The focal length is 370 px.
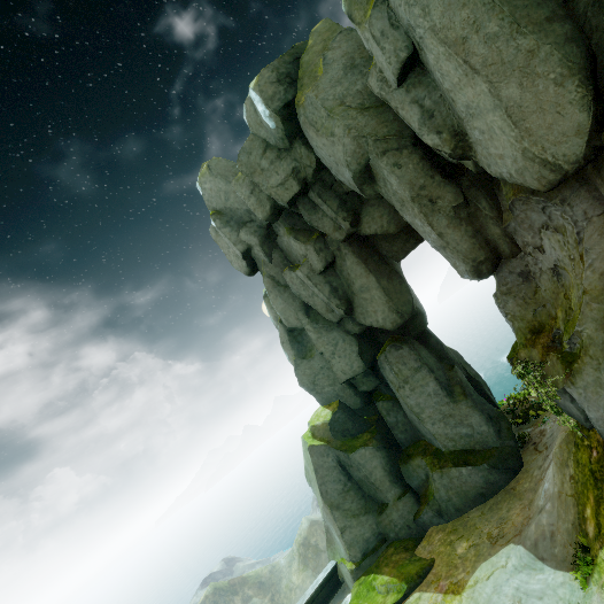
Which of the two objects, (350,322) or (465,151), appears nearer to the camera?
(465,151)

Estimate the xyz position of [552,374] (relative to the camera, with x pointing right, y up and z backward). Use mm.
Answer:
(6002, -1744, -8219)

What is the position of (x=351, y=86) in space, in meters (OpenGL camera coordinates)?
(1.44, 5.90, -10.51)

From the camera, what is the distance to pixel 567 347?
8.01 meters

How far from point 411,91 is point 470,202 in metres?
3.14

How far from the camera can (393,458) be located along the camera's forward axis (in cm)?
1578

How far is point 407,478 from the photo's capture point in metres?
15.4

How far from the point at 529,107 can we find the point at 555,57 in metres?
0.72

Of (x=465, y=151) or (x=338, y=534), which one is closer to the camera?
(x=465, y=151)

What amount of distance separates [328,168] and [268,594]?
166 ft

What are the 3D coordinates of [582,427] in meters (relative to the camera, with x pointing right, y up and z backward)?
(6.82, -3.05, -8.20)

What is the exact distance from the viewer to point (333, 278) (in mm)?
15733

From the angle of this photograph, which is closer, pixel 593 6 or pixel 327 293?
pixel 593 6

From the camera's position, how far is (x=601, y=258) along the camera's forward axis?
687 cm

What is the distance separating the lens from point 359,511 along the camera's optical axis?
15323mm

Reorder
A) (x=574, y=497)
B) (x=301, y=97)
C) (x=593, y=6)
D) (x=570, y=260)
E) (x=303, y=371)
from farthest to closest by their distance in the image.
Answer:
(x=303, y=371), (x=301, y=97), (x=574, y=497), (x=570, y=260), (x=593, y=6)

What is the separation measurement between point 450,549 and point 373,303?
933 centimetres

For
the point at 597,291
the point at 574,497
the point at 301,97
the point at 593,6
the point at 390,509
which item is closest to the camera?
the point at 593,6

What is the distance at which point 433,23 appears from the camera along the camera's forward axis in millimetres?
6665

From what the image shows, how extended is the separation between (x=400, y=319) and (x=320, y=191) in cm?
599

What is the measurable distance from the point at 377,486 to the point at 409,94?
14468 mm

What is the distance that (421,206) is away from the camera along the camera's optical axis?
33.5 ft

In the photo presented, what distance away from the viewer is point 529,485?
11.4 meters
